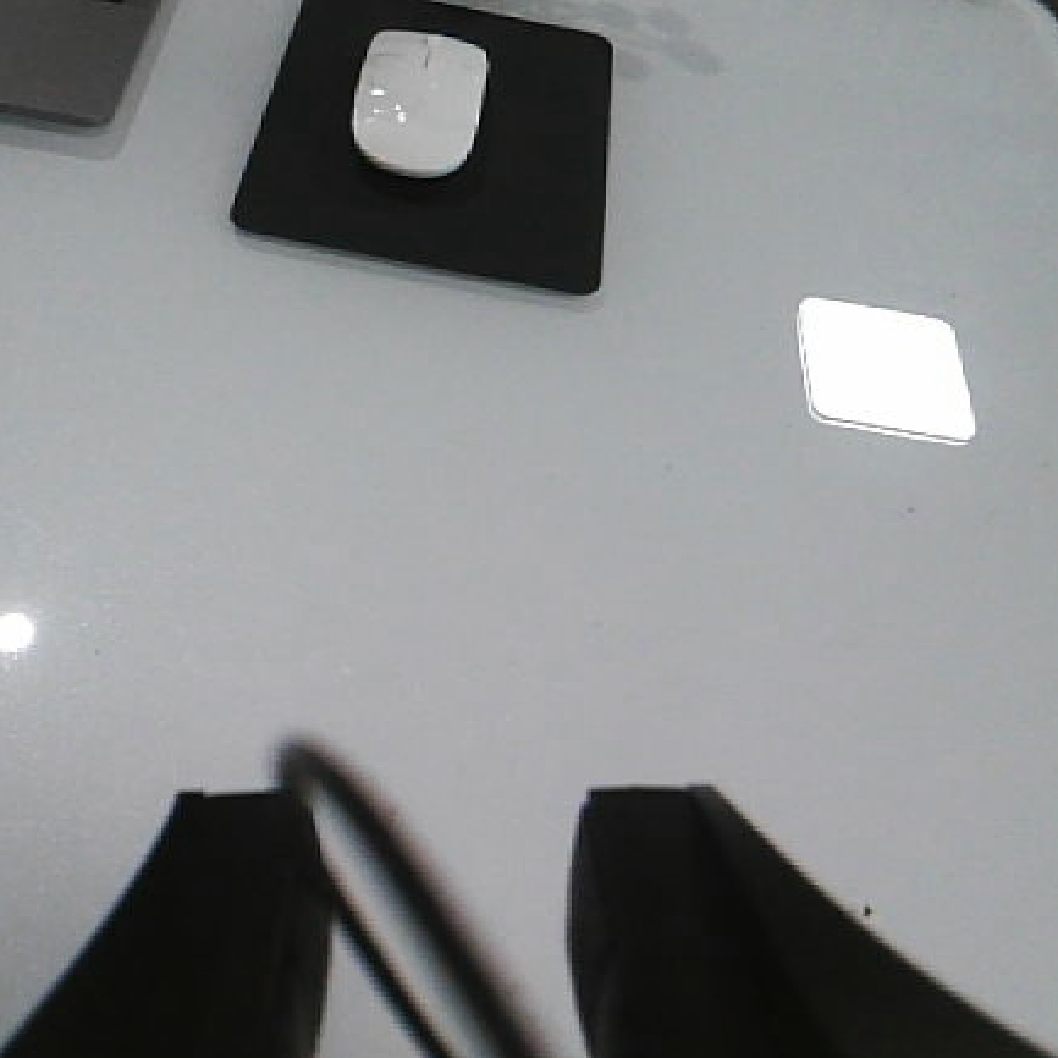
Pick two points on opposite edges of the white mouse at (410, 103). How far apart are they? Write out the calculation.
Real size: about 5.8 cm
Edge pixels: (355, 94), (480, 115)
Size in pixels = sqrt((480 - 355)^2 + (115 - 94)^2) = 127 px
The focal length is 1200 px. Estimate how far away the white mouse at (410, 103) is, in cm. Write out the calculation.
Depth = focal length * real size / size in pixels = 1200 * 5.8 / 127 = 54.8 cm
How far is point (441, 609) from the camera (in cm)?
42.0
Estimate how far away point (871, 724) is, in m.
0.418
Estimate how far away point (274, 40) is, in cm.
60.8
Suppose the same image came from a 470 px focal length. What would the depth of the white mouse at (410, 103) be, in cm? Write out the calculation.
Depth = focal length * real size / size in pixels = 470 * 5.8 / 127 = 21.5 cm
